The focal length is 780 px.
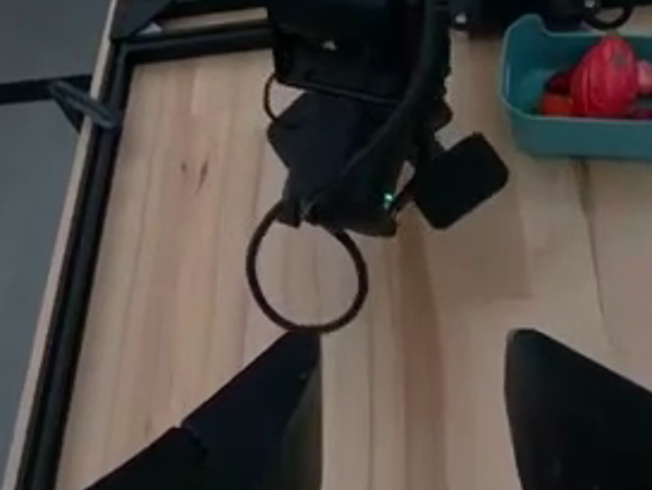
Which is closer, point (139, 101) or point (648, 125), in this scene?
point (648, 125)

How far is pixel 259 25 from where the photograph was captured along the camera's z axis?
720 mm

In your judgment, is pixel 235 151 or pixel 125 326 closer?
pixel 125 326

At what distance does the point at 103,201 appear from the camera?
0.668m

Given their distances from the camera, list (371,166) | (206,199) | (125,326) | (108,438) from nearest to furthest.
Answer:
(371,166) → (108,438) → (125,326) → (206,199)

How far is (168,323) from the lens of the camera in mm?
598

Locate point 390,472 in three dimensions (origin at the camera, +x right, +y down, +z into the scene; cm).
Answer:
(4.3, 14.9, 51.0)

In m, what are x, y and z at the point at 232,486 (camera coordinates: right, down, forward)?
(-0.008, 0.020, 0.063)

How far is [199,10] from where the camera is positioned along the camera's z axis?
0.752 m

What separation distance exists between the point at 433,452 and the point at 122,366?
0.241 m

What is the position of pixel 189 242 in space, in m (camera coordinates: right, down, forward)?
(-0.110, -0.002, 0.632)

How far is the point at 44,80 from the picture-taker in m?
2.036

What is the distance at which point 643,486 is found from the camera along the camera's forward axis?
0.067 meters

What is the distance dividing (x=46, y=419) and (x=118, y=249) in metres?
0.148

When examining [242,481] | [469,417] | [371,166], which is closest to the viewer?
[242,481]

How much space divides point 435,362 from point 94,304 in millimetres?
275

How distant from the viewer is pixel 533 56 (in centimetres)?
62.0

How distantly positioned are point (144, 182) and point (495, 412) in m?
0.353

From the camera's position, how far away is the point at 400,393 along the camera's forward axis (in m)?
0.536

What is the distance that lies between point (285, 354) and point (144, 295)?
53.9 cm

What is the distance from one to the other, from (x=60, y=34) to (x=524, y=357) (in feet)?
7.342

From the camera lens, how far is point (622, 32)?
2.141 ft

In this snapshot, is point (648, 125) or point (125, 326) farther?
point (125, 326)
